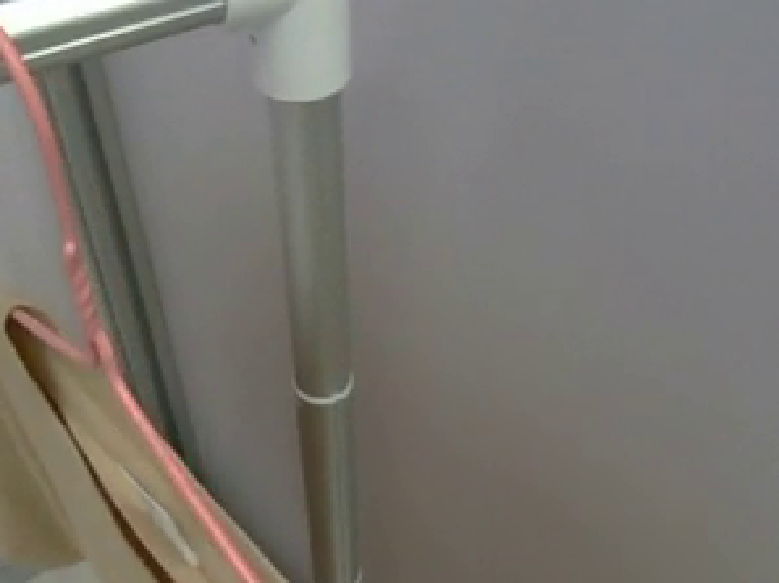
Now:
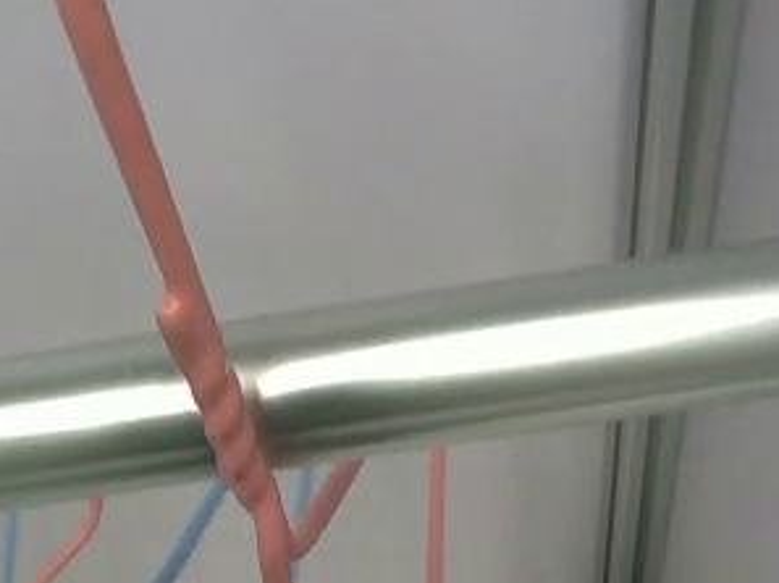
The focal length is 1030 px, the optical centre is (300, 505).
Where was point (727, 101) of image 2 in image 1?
out of view
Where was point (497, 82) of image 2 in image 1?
out of view
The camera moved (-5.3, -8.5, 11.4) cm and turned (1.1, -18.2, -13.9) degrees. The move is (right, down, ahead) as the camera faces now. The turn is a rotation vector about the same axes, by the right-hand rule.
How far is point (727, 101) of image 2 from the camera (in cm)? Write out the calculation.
Same point in image 1: out of view, so can't triangulate
Depth by eye ≈ 41.0 cm
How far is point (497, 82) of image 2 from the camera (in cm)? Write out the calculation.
Same point in image 1: out of view, so can't triangulate
Depth by eye ≈ 40.3 cm
